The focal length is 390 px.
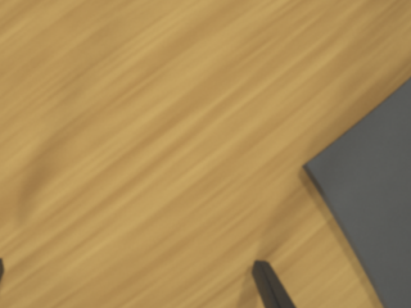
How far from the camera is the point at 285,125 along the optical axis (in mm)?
115

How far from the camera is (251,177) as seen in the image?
11.1 cm

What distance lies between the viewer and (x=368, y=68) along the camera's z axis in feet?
0.396

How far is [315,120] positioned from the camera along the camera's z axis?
0.381 ft

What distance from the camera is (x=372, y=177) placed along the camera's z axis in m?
0.111

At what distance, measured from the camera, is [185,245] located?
107mm

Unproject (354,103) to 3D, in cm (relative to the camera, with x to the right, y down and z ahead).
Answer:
(4.7, -1.6, 11.8)

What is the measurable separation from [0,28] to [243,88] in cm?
7.8

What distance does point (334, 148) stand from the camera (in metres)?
0.111

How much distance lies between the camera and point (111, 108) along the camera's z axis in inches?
4.29

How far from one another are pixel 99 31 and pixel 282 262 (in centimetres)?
8.7

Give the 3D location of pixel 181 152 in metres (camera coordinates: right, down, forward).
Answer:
(-0.007, -0.001, 0.110)

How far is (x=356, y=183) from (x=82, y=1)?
0.099 m

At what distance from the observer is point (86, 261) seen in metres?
0.103

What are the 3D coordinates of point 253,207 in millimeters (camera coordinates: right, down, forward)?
(14, 15, 110)
